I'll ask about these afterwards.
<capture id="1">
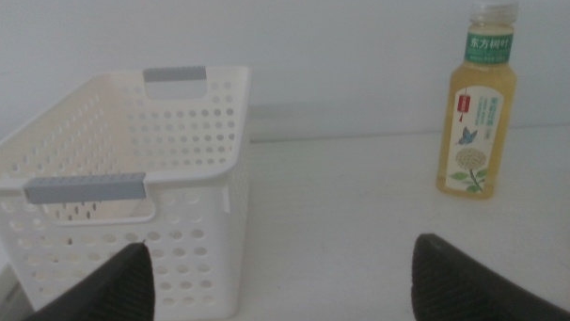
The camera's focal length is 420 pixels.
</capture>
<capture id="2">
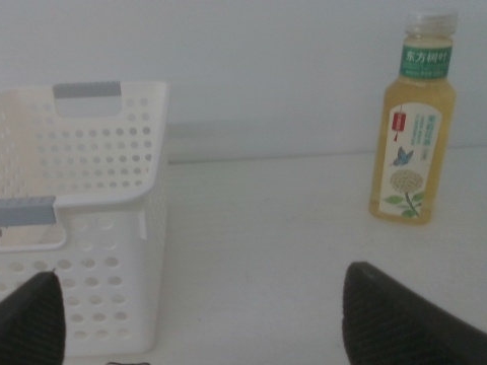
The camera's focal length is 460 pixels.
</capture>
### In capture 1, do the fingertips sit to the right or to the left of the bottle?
Left.

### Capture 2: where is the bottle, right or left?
Right.

